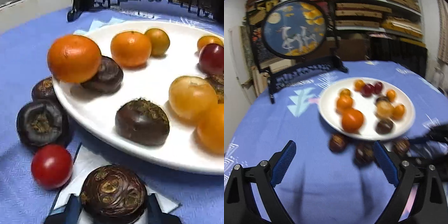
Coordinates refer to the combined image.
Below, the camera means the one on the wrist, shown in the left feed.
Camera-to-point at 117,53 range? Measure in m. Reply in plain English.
Estimated at 0.212 meters.

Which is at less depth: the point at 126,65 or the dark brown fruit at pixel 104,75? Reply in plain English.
The dark brown fruit at pixel 104,75, it seems.

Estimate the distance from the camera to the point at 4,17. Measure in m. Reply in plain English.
Somewhere near 1.051 meters.

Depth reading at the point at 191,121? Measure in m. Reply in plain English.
Looks like 0.149 meters.

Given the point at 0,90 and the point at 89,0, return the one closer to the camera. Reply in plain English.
The closer one is the point at 0,90.

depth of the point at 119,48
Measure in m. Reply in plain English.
Roughly 0.208 meters.

